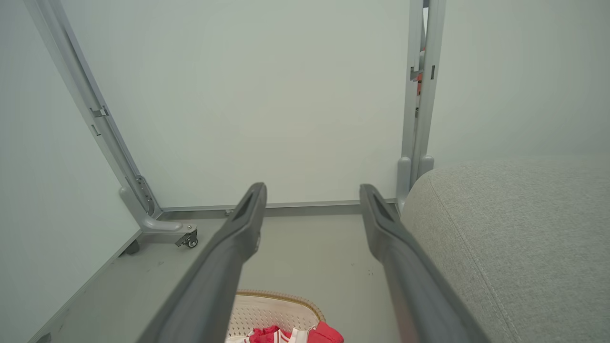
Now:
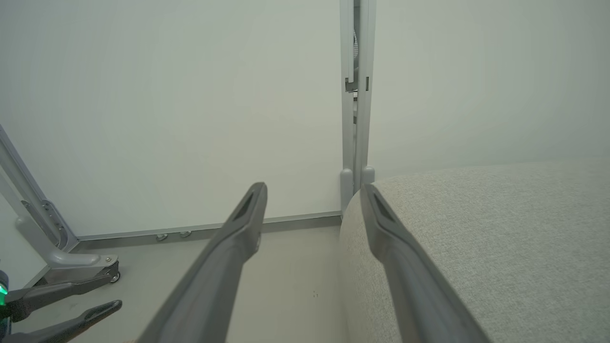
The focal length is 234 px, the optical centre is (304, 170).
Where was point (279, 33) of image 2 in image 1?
[348, 25]
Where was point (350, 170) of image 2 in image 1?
[408, 159]
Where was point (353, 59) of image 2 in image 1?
[420, 47]
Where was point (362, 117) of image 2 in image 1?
[425, 106]
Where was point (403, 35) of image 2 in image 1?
[474, 22]
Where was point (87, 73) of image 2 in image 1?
[180, 67]
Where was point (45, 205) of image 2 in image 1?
[139, 179]
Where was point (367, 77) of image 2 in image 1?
[433, 66]
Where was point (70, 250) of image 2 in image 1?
[157, 218]
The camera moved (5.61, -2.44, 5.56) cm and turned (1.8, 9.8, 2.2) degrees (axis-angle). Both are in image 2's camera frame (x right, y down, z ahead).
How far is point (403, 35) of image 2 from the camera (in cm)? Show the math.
In image 1: (474, 22)
Lens distortion: too large to triangulate
Estimated depth ≈ 57.2 cm
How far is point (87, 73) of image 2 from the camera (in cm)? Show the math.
In image 1: (180, 67)
Lens distortion: too large to triangulate
Estimated depth ≈ 56.3 cm
